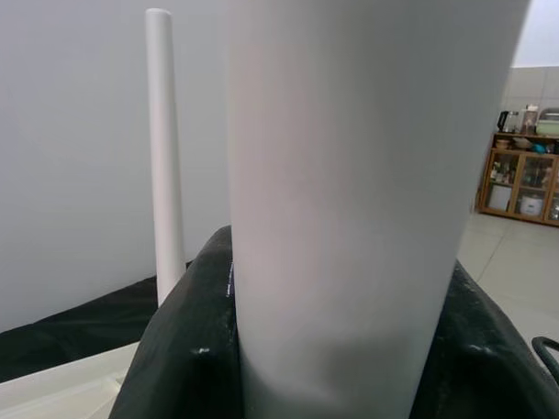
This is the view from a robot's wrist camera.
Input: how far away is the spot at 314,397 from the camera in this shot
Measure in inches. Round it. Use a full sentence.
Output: The estimated depth of the spot at 314,397 from the camera is 2 inches.
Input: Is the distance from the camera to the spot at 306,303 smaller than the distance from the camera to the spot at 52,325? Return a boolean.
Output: true
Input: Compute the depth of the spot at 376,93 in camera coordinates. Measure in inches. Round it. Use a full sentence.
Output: The photo places the spot at 376,93 at a depth of 2 inches.
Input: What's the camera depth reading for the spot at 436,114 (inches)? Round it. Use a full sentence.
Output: The depth of the spot at 436,114 is 2 inches.
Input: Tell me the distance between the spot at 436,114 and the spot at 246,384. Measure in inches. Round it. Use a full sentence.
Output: The spot at 436,114 and the spot at 246,384 are 2 inches apart.
